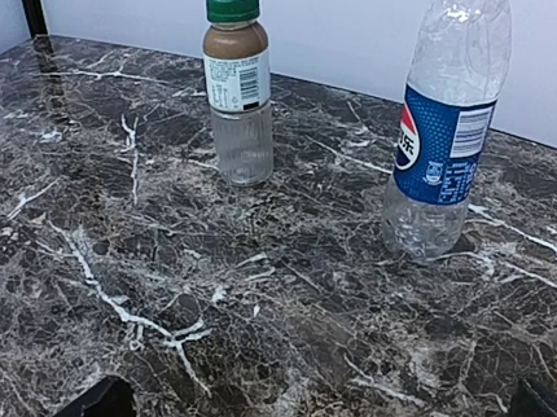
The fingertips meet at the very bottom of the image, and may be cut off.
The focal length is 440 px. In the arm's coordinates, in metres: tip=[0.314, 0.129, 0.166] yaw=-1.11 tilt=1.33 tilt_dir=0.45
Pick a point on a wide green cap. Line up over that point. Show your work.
Wide green cap: at (229, 3)
Going straight down, the gripper lands: below the image
Gap right in the image ~ -0.066 m
Gap up in the image ~ 0.273 m
Image right, in the arm's axes = (cos(yaw), sin(yaw)) = (cos(-1.11), sin(-1.11)) = (0.445, -0.896)
Image up, in the arm's axes = (-sin(yaw), cos(yaw)) = (0.896, 0.445)
Move = gap right * image right + gap up * image up = -0.066 * (0.445, -0.896) + 0.273 * (0.896, 0.445) = (0.215, 0.181) m
Goal = tip + move = (0.314, 0.129) + (0.215, 0.181) = (0.529, 0.310) m
Length of the move = sqrt(0.215**2 + 0.181**2) = 0.281 m
Lined up already (within 0.02 m)? 0.281 >= 0.02, so no
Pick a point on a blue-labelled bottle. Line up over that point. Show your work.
Blue-labelled bottle: at (456, 77)
Going straight down, the gripper lands: below the image
Gap right in the image ~ 0.075 m
Gap up in the image ~ 0.178 m
Image right, in the arm's axes = (cos(yaw), sin(yaw)) = (cos(-1.11), sin(-1.11)) = (0.445, -0.896)
Image up, in the arm's axes = (-sin(yaw), cos(yaw)) = (0.896, 0.445)
Move = gap right * image right + gap up * image up = 0.075 * (0.445, -0.896) + 0.178 * (0.896, 0.445) = (0.193, 0.012) m
Goal = tip + move = (0.314, 0.129) + (0.193, 0.012) = (0.507, 0.141) m
Length of the move = sqrt(0.193**2 + 0.012**2) = 0.193 m
Lined up already (within 0.02 m)? 0.193 >= 0.02, so no
